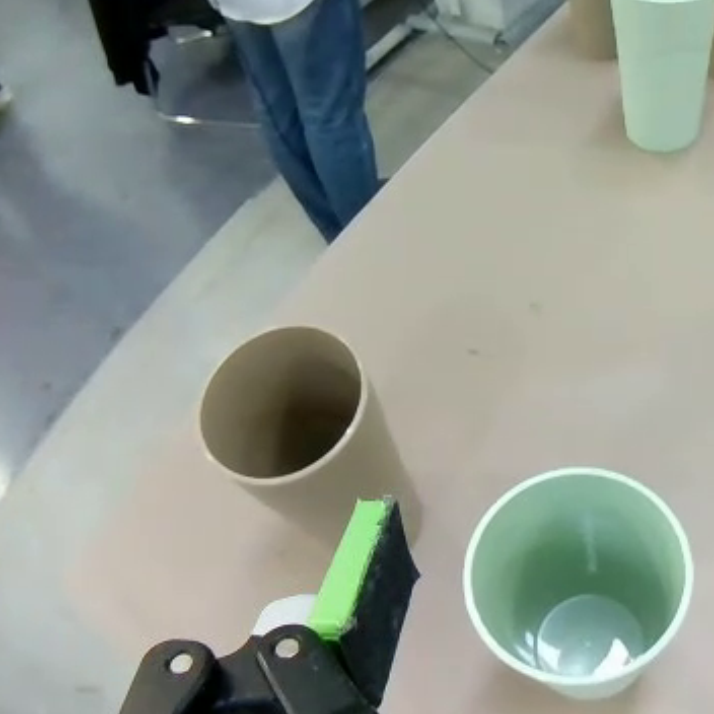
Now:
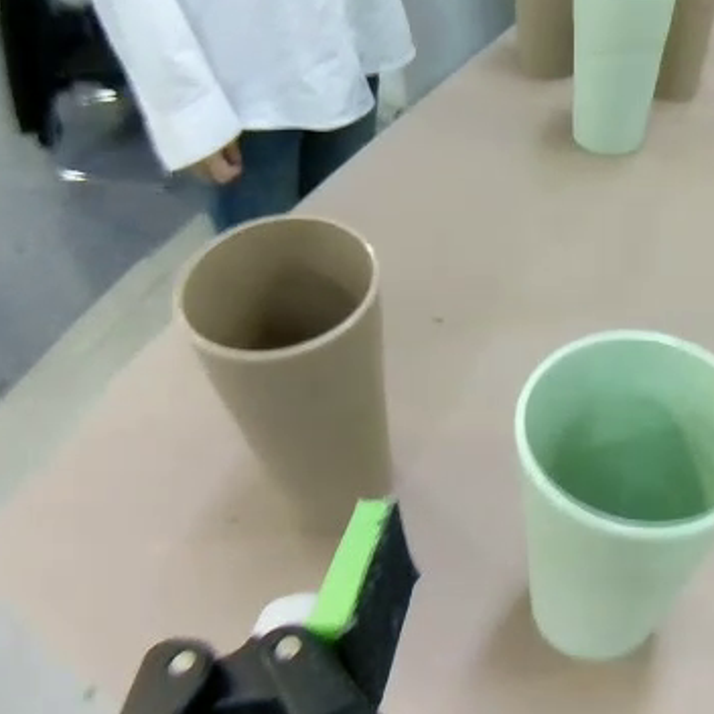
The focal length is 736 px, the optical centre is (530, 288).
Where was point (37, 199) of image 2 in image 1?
[142, 144]
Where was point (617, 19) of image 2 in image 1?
[657, 24]
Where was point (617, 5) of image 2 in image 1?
[656, 10]
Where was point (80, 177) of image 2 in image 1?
[183, 120]
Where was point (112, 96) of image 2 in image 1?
[209, 36]
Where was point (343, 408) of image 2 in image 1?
[347, 499]
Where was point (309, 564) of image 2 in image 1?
hidden
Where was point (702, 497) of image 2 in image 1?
[661, 597]
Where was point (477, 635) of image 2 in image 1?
[483, 668]
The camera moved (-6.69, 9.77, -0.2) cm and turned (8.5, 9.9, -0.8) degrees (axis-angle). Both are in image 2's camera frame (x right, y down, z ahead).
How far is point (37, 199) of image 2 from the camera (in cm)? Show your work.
Same point in image 1: (142, 144)
Lens distortion: too large to triangulate
Estimated depth ≈ 201.9 cm
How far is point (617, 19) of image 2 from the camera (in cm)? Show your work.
Same point in image 1: (657, 24)
Lens distortion: too large to triangulate
Estimated depth ≈ 55.6 cm
